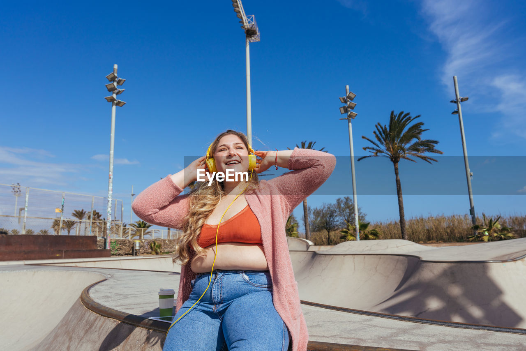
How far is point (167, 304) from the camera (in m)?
2.95
